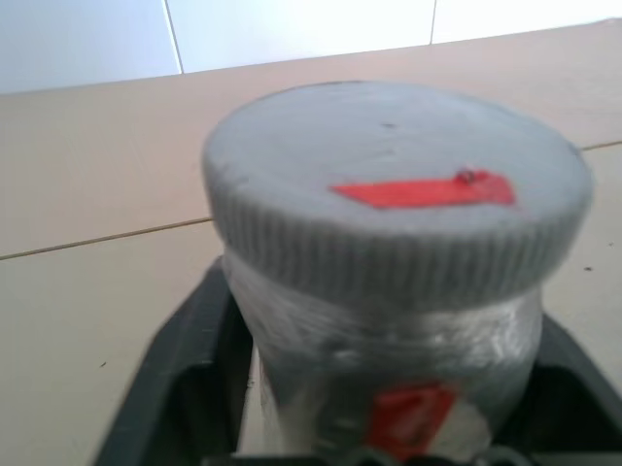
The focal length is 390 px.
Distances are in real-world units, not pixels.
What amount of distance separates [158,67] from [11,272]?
1.445 ft

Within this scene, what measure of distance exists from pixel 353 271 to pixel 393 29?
2.064 feet

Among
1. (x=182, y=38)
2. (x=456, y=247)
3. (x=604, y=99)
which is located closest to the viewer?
(x=456, y=247)

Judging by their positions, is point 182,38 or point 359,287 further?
point 182,38

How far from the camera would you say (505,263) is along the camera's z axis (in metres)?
0.062

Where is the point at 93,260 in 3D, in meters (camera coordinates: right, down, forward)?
(-0.116, 0.014, 0.202)

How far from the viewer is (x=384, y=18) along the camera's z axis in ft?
1.895

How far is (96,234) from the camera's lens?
0.221 meters

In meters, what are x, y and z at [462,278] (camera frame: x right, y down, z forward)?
(0.025, 0.007, 0.064)

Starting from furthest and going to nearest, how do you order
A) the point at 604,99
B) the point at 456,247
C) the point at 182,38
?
the point at 182,38 > the point at 604,99 > the point at 456,247

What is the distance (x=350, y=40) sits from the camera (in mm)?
584

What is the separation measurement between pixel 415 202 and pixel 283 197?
2.1 centimetres

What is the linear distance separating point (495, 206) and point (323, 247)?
2.9 centimetres

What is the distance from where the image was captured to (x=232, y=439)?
69 mm

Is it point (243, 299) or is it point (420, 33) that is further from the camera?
point (420, 33)

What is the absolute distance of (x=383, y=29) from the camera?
586mm

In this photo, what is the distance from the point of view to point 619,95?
0.362 metres

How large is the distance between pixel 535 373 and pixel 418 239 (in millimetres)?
32

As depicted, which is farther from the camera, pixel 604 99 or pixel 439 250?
pixel 604 99

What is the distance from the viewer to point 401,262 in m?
0.064

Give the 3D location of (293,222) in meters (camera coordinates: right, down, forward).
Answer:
(-0.003, -0.002, 0.063)

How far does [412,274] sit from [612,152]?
293 millimetres

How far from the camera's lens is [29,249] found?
0.213 meters
